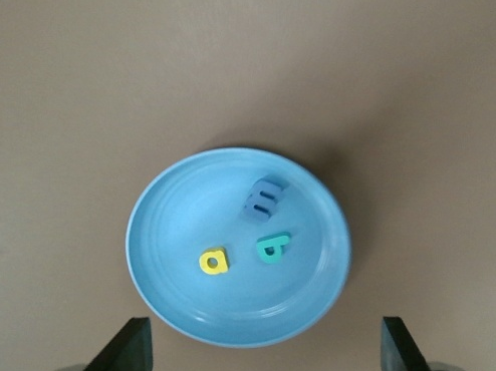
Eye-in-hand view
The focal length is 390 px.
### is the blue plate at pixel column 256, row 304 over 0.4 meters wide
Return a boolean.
False

